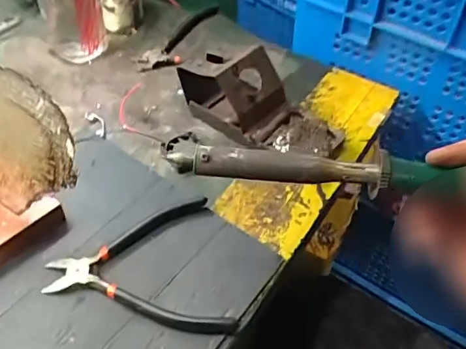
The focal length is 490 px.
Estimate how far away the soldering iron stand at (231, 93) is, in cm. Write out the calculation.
Opposite edges: (210, 52), (247, 145)
Physical size parallel to the image plane ≈ 10.5 cm
Size in the image = sqrt((247 - 210)^2 + (145 - 52)^2) = 100 px
Depth = focal length * physical size / size in the image = 490 * 10.5 / 100 = 51.5 cm
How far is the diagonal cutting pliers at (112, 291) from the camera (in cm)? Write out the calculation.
Opposite edges: (45, 266), (237, 328)
Physical size parallel to the image plane ≈ 16.4 cm
Size in the image = sqrt((237 - 45)^2 + (328 - 266)^2) = 202 px
Depth = focal length * physical size / size in the image = 490 * 16.4 / 202 = 39.8 cm
